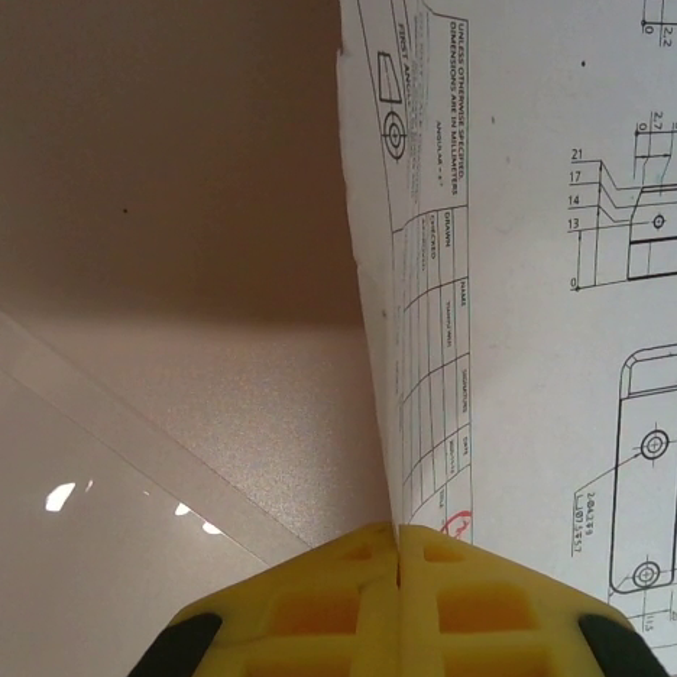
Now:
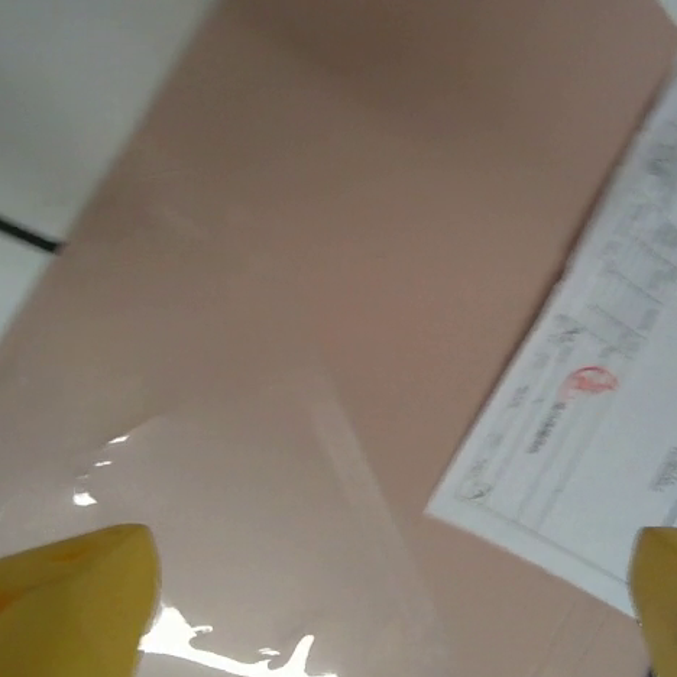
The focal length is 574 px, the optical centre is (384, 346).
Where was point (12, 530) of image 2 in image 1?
out of view
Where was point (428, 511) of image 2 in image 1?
hidden
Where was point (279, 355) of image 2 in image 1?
[45, 398]
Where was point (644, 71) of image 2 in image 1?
out of view
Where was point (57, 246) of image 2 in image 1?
out of view
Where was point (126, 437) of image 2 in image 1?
out of view
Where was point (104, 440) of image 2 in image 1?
out of view
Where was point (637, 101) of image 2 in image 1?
out of view
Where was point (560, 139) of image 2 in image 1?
out of view
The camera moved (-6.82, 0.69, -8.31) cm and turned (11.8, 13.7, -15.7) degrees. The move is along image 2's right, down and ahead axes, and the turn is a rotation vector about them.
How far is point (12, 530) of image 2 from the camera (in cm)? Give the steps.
In image 1: out of view, so can't triangulate
Estimated depth ≈ 16.0 cm
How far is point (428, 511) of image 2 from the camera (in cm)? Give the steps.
In image 1: hidden, so can't triangulate
Estimated depth ≈ 21.1 cm
